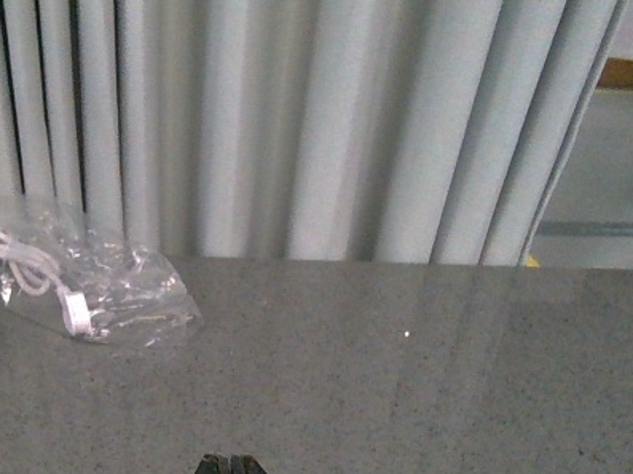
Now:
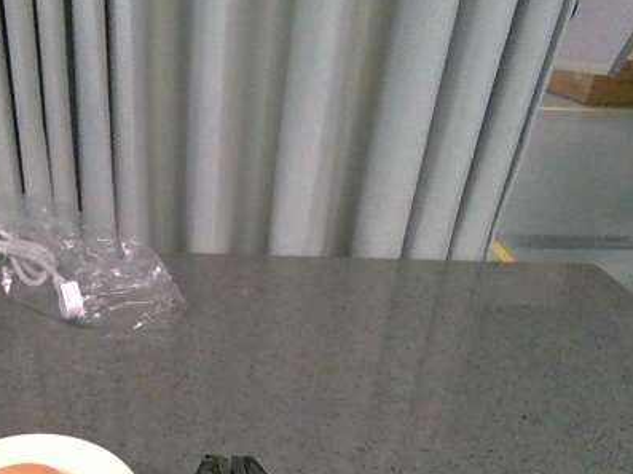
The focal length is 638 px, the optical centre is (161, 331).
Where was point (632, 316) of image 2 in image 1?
out of view
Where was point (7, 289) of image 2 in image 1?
[6, 299]
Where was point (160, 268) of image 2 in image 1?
[174, 279]
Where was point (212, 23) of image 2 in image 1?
[231, 7]
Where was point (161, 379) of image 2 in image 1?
[178, 406]
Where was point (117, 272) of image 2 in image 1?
[127, 283]
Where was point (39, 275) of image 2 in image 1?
[41, 283]
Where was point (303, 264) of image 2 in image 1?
[326, 269]
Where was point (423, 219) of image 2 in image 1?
[454, 221]
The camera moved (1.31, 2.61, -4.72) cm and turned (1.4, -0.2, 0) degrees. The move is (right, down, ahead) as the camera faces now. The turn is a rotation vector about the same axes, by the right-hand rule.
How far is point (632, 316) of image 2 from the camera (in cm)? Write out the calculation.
Match in image 1: out of view, so can't triangulate
Depth ≈ 56.7 cm
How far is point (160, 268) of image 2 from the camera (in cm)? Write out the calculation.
Match in image 1: (174, 279)
Lens distortion: small
Without the rotation = (174, 279) rotated by (-1.4, 0.2, 0) degrees = (176, 295)
Disparity in y = 295 − 268 = 27 px
Pixels from centre = 295 − 331 = -36 px
Depth = (focal length × move down − pixels from centre × move ahead) ÷ disparity = (638 × 2.61 − (-36) × (-4.72)) ÷ 27 = (1665.18 − 169.92) ÷ 27 = 1495.26 ÷ 27 = 55.4 cm
